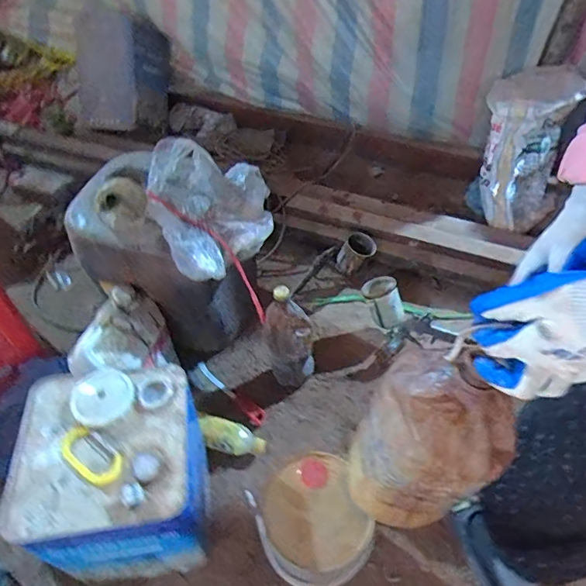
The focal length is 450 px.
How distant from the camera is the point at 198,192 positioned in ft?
2.846

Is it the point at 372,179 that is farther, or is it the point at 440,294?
the point at 372,179

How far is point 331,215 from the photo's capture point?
122.6cm

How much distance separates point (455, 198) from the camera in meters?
1.490

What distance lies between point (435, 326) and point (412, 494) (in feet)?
1.785

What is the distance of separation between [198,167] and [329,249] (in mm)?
463

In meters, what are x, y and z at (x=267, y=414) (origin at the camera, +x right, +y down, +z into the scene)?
(-0.058, 0.272, 1.003)

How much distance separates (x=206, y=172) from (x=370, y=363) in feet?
1.891

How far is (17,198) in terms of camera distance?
1.441 meters

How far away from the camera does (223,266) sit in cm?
85.0

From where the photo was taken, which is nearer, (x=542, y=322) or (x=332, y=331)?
(x=542, y=322)

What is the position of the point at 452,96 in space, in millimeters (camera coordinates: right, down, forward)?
(442, -545, 1238)

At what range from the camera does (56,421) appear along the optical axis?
0.637 meters

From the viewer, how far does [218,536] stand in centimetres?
84.9

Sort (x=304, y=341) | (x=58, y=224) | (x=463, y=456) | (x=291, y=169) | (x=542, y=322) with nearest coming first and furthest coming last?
(x=542, y=322)
(x=463, y=456)
(x=304, y=341)
(x=58, y=224)
(x=291, y=169)

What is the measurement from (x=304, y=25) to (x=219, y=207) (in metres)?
0.829

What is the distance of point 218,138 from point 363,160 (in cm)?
49.1

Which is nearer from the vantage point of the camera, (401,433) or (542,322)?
(542,322)

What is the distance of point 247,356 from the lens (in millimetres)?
1103

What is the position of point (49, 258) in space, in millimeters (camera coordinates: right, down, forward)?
(-707, -100, 1295)

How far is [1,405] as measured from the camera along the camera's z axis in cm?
87.3

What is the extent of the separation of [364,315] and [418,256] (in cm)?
22.1

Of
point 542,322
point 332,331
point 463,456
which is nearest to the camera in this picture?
point 542,322
